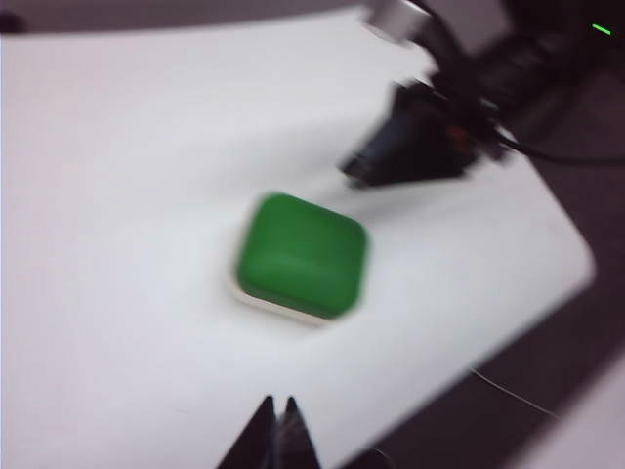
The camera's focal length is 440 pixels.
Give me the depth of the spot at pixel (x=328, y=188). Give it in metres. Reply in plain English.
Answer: About 0.444 m from the camera.
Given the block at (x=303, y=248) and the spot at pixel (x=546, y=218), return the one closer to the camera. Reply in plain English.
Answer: The block at (x=303, y=248) is nearer.
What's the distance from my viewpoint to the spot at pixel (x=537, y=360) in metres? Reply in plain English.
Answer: Estimated at 1.277 m.
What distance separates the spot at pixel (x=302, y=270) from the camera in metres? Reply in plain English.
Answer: Roughly 0.327 m from the viewpoint.
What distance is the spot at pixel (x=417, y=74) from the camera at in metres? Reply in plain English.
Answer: Close to 0.585 m.
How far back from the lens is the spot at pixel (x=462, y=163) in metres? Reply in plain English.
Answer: Around 0.312 m.
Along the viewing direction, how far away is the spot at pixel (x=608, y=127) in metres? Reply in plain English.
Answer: Around 1.899 m.
